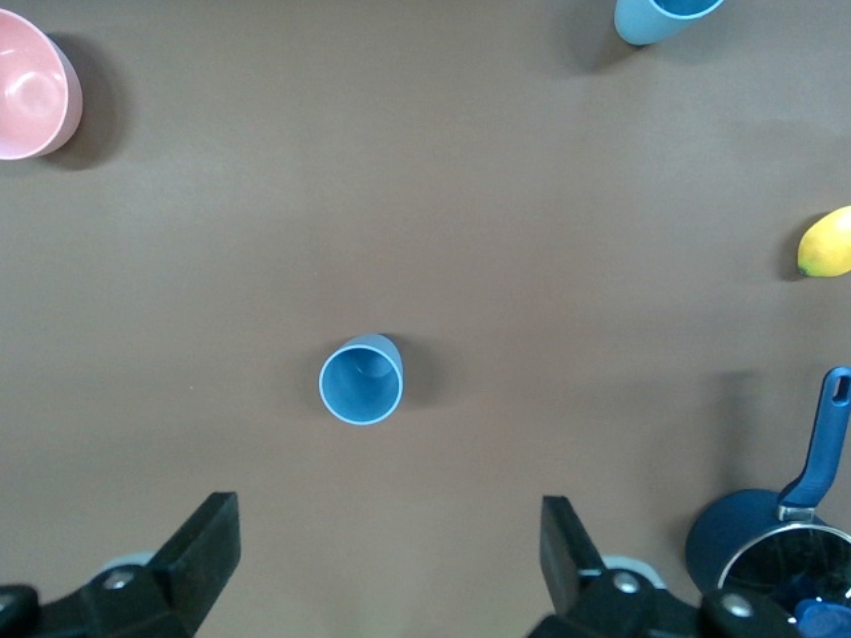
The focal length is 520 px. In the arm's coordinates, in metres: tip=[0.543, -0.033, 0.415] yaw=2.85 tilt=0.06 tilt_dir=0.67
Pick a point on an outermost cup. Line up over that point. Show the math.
Outermost cup: pixel (362, 382)
Spot straight below the gripper: (427, 313)
Offset right in the picture ≈ -0.074 m
Offset up in the picture ≈ -0.074 m
Picture right, in the arm's axes = (cos(yaw), sin(yaw)) = (cos(2.85), sin(2.85)) = (-0.958, 0.287)
Picture up, in the arm's axes = (-sin(yaw), cos(yaw)) = (-0.287, -0.958)
Move = offset right × picture right + offset up × picture up = -0.074 × (-0.958, 0.287) + (-0.074) × (-0.287, -0.958) = (0.092, 0.050) m
Target = tip + move = (0.543, -0.033) + (0.092, 0.050) = (0.635, 0.017) m
Distance to move = √(0.092² + 0.050²) = 0.105 m
Already lined up (within 0.02 m)? 0.105 ≥ 0.02, so no
